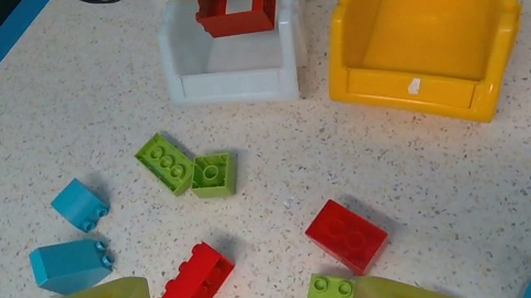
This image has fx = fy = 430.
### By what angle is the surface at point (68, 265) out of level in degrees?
51°

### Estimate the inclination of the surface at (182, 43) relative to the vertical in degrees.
4°

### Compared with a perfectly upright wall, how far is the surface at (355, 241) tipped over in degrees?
87°

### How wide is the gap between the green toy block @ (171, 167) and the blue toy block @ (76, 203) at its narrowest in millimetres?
48 mm

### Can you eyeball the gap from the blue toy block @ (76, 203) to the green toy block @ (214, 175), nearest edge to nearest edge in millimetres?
90 mm

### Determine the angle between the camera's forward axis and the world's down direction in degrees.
33°

